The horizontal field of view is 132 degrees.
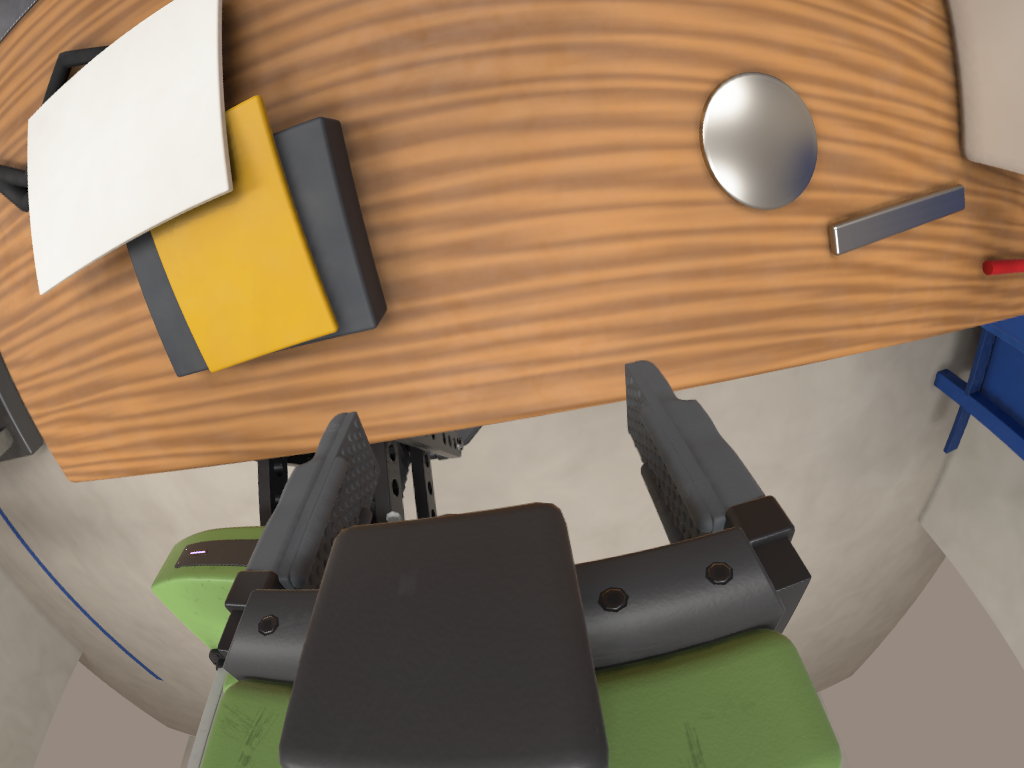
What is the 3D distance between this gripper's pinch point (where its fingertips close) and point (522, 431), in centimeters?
129.9

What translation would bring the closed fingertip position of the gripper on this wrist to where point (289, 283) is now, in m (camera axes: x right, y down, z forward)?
(-0.161, -0.089, 0.144)

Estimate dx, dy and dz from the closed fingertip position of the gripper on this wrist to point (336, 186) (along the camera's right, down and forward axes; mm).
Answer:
(-119, -154, 123)

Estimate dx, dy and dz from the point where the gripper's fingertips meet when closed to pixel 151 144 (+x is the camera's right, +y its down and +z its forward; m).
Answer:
(-0.271, -0.198, 0.070)

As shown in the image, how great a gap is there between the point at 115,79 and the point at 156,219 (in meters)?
0.155

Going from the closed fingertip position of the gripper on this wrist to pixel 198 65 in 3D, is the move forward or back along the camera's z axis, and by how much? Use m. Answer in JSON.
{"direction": "forward", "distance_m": 0.054}

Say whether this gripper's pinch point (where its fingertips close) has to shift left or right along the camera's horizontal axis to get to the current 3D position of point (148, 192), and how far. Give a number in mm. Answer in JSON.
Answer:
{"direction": "left", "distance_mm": 273}

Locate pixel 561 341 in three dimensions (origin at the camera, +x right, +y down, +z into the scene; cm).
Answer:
(4.4, -3.8, 39.7)

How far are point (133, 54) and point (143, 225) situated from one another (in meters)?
0.162

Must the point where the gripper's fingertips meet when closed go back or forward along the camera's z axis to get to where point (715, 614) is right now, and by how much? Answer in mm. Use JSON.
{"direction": "back", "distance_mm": 102}

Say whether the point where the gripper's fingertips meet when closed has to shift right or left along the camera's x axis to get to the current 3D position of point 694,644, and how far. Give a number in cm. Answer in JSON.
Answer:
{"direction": "right", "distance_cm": 3.3}

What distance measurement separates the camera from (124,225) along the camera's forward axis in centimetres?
24.6

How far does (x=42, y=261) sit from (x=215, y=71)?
0.879 feet

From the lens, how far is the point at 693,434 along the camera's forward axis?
10.8 cm

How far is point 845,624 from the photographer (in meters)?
2.629

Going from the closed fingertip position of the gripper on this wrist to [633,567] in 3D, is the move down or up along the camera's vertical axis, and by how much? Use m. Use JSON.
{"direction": "down", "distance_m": 0.017}

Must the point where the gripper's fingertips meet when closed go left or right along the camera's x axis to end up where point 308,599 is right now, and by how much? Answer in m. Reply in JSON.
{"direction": "left", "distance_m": 0.031}

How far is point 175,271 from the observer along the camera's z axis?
0.286 m

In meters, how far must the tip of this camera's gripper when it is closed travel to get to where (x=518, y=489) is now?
1.459

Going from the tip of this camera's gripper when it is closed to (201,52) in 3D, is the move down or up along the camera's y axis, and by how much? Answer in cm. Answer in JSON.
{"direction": "up", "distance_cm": 26.0}
